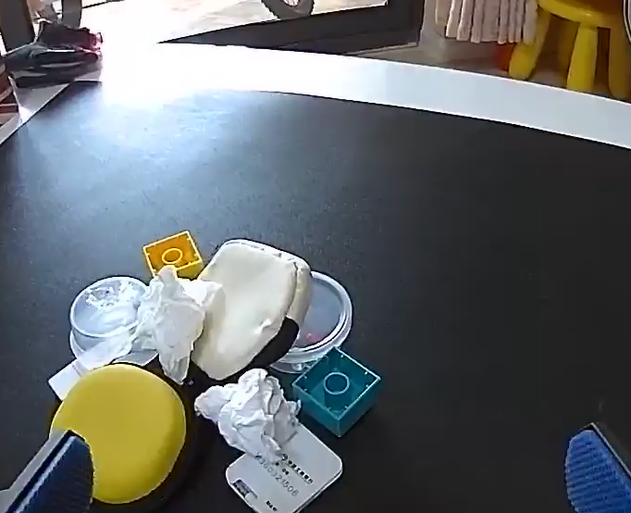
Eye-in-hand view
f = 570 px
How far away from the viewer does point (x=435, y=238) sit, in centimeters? About 37.4 cm
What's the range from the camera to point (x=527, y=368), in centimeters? About 29.6 cm
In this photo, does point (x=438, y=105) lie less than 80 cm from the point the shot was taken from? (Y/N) Y
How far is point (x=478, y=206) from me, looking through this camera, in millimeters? About 396 mm
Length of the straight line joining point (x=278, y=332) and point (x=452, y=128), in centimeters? About 28.5 cm
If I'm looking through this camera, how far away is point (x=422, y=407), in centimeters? About 28.4 cm
